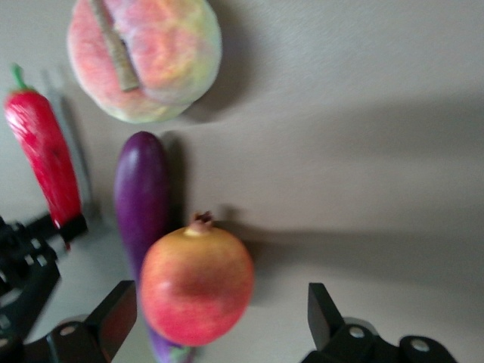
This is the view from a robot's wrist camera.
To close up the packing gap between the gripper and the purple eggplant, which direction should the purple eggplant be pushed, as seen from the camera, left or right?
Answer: Right.
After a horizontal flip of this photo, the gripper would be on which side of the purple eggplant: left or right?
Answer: Left.
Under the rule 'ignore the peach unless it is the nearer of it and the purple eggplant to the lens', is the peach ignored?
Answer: No.
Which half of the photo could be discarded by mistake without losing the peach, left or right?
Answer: Right.
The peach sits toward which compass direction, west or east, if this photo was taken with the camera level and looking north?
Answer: West.
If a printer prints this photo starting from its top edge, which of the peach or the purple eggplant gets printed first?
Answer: The peach.
